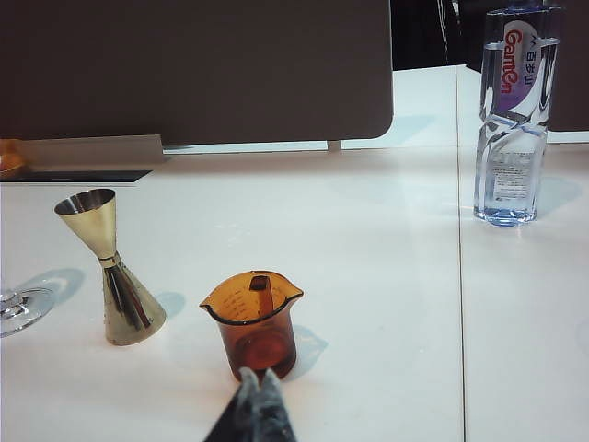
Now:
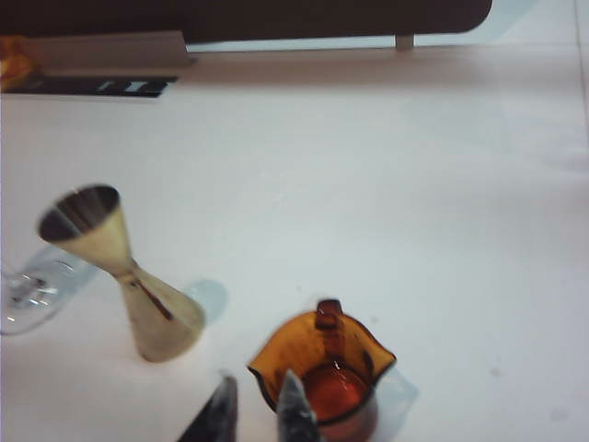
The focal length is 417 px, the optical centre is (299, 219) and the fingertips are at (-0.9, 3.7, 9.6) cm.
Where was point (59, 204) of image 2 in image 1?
[71, 197]
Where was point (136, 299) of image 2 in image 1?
[114, 283]
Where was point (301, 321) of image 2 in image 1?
[240, 279]
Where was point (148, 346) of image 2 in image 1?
[116, 331]
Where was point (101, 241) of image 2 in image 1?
[96, 221]
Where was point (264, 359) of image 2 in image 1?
[213, 299]
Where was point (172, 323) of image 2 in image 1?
[139, 310]
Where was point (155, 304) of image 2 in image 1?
[127, 290]
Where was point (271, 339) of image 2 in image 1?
[218, 286]
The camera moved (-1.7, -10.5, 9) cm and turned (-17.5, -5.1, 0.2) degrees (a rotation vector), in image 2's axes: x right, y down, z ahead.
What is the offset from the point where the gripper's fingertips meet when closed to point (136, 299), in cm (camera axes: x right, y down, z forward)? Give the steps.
In image 1: (114, 283)
Lens distortion: small
Without the rotation = (114, 283) rotated by (17.5, 5.1, -0.2) degrees = (157, 155)
Parallax in y = 155 - 299 = -144 px
Pixels from centre = 155 - 219 = -64 px
Depth = (focal length · move down - pixels from centre · move ahead) / parallax = (417 · (-10.5) - (-64) · 9) / (-144) = (-4378.5 - (-576)) / (-144) = -3802.5 / (-144) = 26.4 cm
Right of the camera = (x - centre x) · depth / focal length = (136 - 299) · 26.4 / 417 = -10.3 cm
Down from the camera = (y - centre y) · depth / focal length = (299 - 219) · 26.4 / 417 = 5.1 cm
Offset = (right, down, depth) - fingertips = (-10.3, 5.1, 26.4) - (-0.9, 3.7, 9.6) = (-9.4, 1.4, 16.8) cm
Would the fingertips close on that exact spot? no
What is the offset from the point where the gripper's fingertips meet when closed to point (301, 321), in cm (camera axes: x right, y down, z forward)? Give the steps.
In image 1: (240, 279)
Lens distortion: small
Without the rotation = (240, 279) rotated by (17.5, 5.1, -0.2) degrees = (278, 151)
Parallax in y = 151 - 321 = -170 px
Pixels from centre = 151 - 219 = -68 px
Depth = (focal length · move down - pixels from centre · move ahead) / parallax = (417 · (-10.5) - (-68) · 9) / (-170) = (-4378.5 - (-612)) / (-170) = -3766.5 / (-170) = 22.2 cm
Right of the camera = (x - centre x) · depth / focal length = (301 - 299) · 22.2 / 417 = 0.1 cm
Down from the camera = (y - centre y) · depth / focal length = (321 - 219) · 22.2 / 417 = 5.4 cm
Offset = (right, down, depth) - fingertips = (0.1, 5.4, 22.2) - (-0.9, 3.7, 9.6) = (1.0, 1.7, 12.6) cm
Would the fingertips close on that exact spot? no
